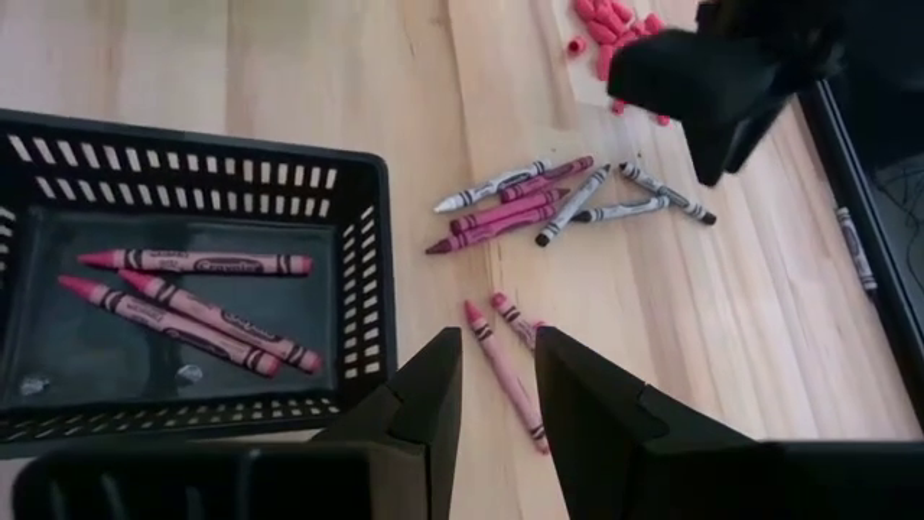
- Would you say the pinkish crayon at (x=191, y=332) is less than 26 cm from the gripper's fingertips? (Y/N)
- Y.
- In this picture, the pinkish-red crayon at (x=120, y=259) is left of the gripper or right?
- Left.
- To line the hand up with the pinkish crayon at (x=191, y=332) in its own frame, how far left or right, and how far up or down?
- Left 12.4 cm, down 4.1 cm.
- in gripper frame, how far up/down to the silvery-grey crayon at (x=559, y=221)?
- Down 2.4 cm.
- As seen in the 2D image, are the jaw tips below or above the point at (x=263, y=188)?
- Below.
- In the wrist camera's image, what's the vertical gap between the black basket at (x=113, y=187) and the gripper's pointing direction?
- Up 1.8 cm.
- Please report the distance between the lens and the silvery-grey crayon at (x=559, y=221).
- About 29.5 cm.
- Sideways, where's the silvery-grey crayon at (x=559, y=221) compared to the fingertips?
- Right 5.3 cm.
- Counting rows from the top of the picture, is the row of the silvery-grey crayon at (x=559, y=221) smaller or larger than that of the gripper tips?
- Smaller.
